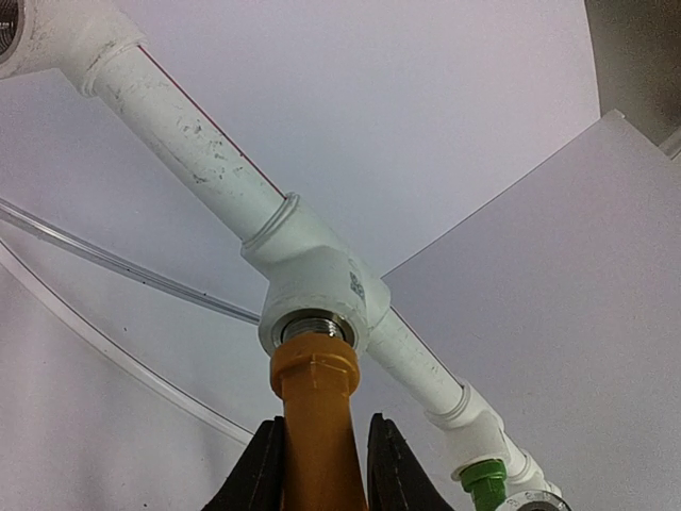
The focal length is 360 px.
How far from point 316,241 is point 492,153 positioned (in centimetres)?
64.6

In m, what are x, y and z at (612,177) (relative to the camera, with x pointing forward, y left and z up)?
(0.606, -0.602, 0.154)

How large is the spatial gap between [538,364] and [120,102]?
717mm

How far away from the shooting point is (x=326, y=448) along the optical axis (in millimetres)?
77

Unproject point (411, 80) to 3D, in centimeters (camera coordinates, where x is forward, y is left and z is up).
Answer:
(49.6, -12.0, 25.3)

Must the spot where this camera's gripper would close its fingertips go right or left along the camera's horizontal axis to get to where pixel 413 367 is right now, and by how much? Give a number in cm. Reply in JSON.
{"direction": "right", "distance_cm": 4.1}

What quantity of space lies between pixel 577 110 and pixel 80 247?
3.268 feet

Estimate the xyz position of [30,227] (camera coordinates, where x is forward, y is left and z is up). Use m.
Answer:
(0.407, 0.444, 0.032)

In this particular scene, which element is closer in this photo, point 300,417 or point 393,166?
point 300,417

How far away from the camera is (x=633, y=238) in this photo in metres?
0.542

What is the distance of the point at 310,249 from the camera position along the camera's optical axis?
0.135 m

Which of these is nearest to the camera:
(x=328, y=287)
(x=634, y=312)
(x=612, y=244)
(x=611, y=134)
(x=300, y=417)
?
(x=300, y=417)

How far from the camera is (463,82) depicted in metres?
0.521

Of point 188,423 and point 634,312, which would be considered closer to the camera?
point 188,423

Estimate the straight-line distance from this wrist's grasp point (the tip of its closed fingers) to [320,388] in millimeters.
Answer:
14

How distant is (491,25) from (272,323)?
0.564 meters

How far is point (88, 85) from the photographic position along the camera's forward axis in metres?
0.102

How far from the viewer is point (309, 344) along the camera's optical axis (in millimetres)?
106

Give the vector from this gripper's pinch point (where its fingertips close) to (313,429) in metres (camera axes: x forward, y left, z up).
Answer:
(-0.011, 0.005, 0.007)

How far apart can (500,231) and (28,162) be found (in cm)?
87.3

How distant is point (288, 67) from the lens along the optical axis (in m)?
0.431

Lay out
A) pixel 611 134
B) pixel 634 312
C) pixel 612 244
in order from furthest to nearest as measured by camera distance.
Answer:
pixel 611 134 → pixel 612 244 → pixel 634 312

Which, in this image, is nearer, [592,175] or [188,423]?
[188,423]

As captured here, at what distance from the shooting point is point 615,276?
0.546 m

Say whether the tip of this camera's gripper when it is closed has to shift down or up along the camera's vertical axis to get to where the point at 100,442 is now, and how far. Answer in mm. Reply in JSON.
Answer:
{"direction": "down", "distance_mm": 178}

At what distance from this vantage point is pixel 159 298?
567mm

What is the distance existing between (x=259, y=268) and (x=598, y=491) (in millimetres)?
702
